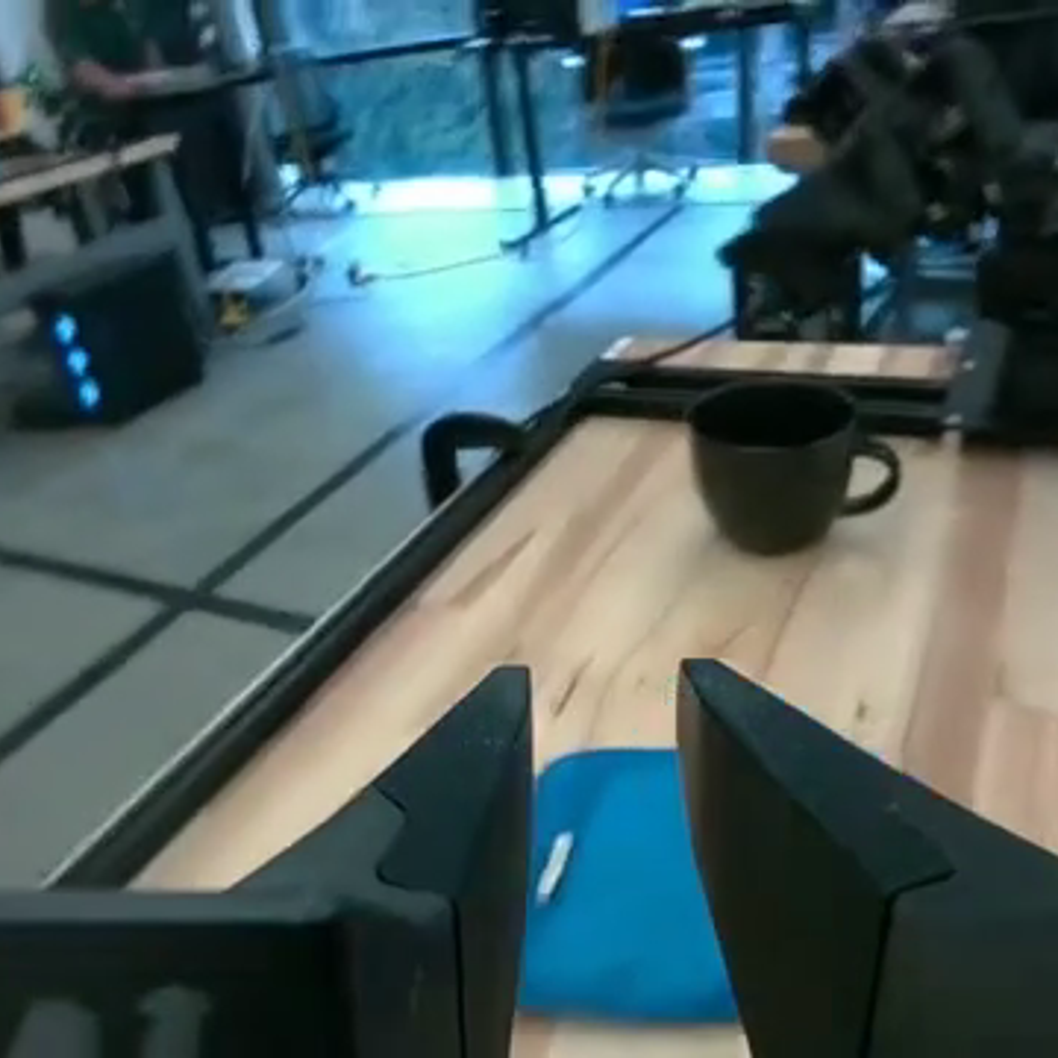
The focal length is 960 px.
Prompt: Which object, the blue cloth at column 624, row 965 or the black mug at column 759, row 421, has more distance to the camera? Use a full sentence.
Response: Of the blue cloth at column 624, row 965 and the black mug at column 759, row 421, the camera is farther from the black mug.

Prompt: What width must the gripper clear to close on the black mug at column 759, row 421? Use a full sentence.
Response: The width of the black mug at column 759, row 421 is 11.2 cm.

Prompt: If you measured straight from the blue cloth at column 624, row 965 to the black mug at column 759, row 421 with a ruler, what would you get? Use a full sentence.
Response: A string stretched from the blue cloth at column 624, row 965 to the black mug at column 759, row 421 would measure 40.7 cm.

